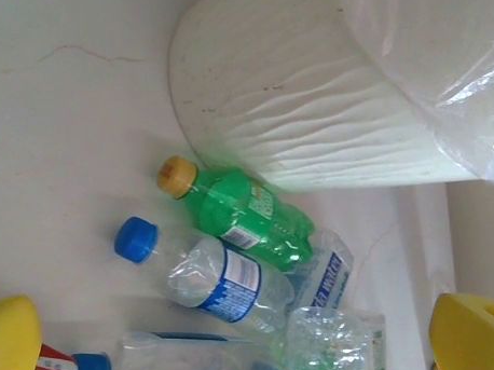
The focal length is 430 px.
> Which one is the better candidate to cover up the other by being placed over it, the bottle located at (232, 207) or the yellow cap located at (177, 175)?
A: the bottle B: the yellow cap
A
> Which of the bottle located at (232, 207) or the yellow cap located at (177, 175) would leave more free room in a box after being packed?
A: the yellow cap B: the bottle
A
